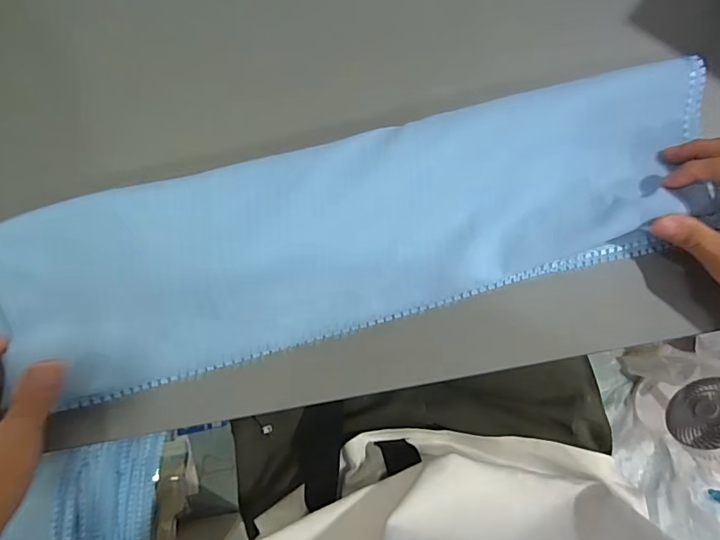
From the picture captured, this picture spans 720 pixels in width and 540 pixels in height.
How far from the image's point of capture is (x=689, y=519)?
96.6 cm

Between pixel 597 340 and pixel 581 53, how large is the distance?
252mm

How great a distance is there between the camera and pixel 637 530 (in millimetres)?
318

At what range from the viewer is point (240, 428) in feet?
1.678

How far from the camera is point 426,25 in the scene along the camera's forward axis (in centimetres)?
41.6

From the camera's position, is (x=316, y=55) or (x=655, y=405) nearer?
(x=316, y=55)

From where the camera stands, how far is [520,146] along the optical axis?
1.120ft

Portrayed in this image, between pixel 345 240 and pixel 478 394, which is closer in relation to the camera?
pixel 345 240

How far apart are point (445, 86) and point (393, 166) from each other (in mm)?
151

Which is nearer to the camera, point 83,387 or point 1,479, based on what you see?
point 1,479

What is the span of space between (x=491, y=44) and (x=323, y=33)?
0.155 metres

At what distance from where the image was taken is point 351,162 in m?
0.330

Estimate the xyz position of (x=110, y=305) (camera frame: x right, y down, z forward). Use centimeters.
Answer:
(-17.1, 2.4, 34.6)

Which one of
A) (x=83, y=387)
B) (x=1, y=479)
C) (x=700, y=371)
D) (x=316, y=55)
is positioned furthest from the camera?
(x=700, y=371)

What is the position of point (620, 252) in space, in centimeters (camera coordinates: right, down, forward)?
(21.0, -1.4, 35.3)

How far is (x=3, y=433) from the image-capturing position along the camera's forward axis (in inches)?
12.63

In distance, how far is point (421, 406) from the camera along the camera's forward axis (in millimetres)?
440

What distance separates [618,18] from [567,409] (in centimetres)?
34.8

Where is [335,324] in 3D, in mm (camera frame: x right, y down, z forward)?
(-17, 40, 360)

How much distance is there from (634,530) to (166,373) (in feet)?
1.159

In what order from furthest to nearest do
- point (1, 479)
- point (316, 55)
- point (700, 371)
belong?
point (700, 371), point (316, 55), point (1, 479)

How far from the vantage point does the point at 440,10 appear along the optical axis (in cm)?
41.2

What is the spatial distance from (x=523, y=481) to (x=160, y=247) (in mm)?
327
